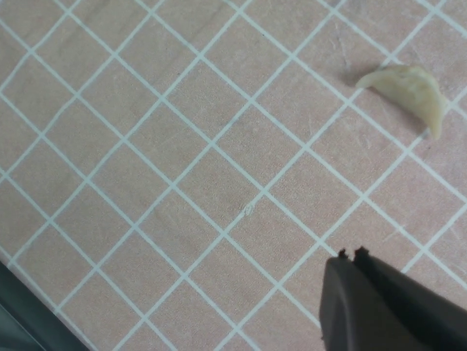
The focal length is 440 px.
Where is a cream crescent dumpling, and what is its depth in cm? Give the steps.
Position in the image: (406, 92)
Edges: (376, 69), (445, 114)
Span in the image = sqrt((445 - 376)^2 + (114 - 69)^2) = 82 px
Real span: about 5.0 cm
Distance from the camera = focal length * real span / span in the image = 440 * 5.0 / 82 = 26.8 cm
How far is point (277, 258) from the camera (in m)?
0.294
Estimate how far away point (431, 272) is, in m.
0.279
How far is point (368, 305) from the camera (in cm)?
8.7
